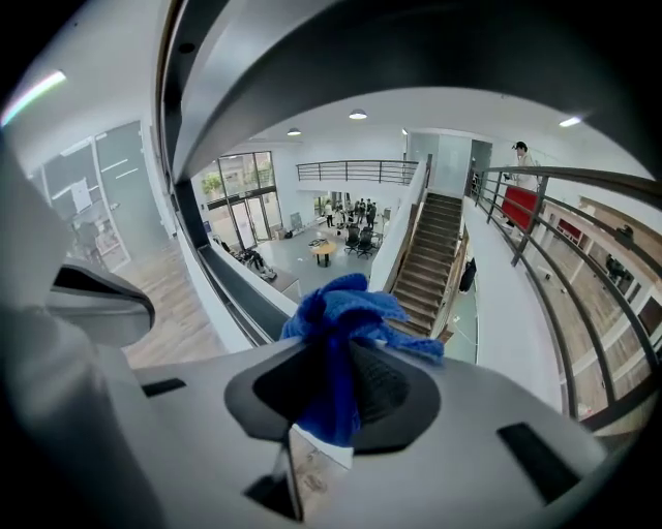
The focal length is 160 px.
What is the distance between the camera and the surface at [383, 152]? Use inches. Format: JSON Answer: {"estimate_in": 208.8}
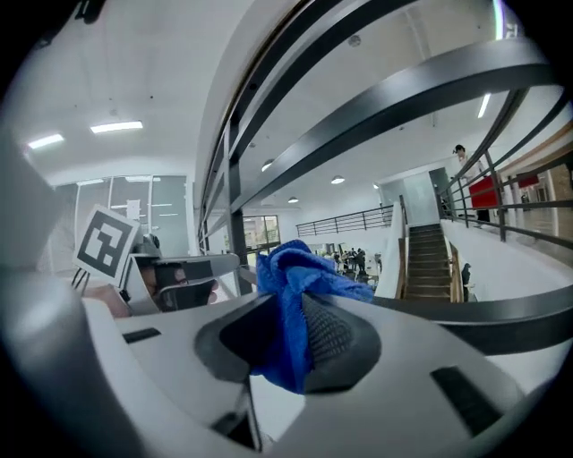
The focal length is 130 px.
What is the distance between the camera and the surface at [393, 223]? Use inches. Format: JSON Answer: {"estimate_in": 123.3}
